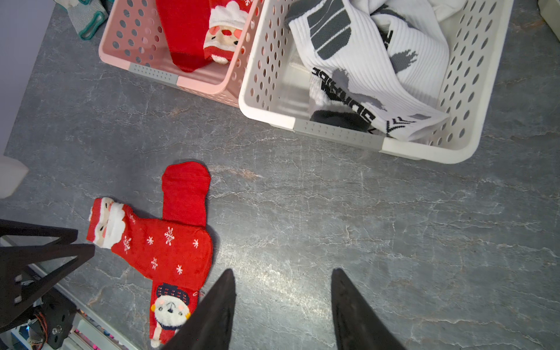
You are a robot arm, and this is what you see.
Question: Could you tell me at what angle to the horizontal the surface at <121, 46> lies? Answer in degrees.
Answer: about 56 deg

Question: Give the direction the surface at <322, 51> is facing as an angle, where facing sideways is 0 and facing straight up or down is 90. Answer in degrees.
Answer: about 52 deg

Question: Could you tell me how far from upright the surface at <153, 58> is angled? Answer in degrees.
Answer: about 7 deg

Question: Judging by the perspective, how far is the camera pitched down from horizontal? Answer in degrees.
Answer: about 75 deg

